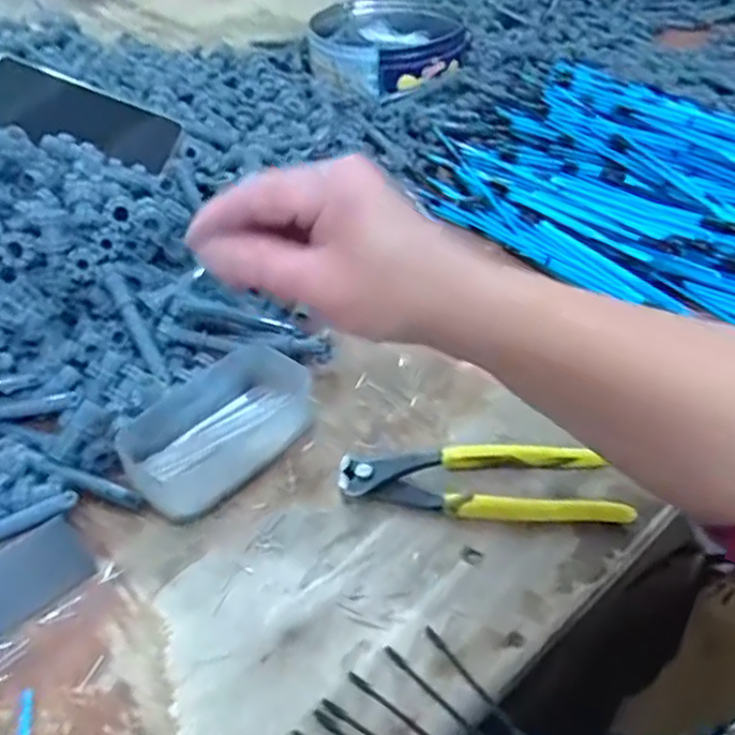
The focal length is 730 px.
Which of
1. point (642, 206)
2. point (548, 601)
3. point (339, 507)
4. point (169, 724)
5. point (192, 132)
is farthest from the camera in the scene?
point (192, 132)

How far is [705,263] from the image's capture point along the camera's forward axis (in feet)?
1.753

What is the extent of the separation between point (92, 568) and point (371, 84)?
657 millimetres

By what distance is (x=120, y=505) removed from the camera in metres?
0.426

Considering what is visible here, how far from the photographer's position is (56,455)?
0.438m

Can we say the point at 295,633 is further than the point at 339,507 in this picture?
No

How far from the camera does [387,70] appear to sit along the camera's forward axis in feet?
2.778

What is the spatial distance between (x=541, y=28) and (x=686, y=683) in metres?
0.830

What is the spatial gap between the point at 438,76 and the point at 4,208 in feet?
1.775

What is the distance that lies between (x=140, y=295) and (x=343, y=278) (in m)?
0.274

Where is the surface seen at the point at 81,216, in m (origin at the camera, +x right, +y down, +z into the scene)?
(-0.207, -0.109, 0.526)

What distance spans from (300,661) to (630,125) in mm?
503

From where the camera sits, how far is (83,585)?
392mm

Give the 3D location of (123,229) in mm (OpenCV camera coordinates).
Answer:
(-179, -101, 533)

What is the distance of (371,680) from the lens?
350mm

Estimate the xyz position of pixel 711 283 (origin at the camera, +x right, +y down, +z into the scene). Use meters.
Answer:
(0.257, -0.063, 0.541)

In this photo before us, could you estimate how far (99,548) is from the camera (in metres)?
0.406

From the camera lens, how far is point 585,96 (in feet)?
2.159

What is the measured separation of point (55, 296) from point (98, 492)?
16.2cm

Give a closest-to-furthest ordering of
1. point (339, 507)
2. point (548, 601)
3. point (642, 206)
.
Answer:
point (548, 601) < point (339, 507) < point (642, 206)

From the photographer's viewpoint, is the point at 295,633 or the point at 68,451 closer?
the point at 295,633

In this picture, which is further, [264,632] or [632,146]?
[632,146]

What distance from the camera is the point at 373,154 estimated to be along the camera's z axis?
0.736m
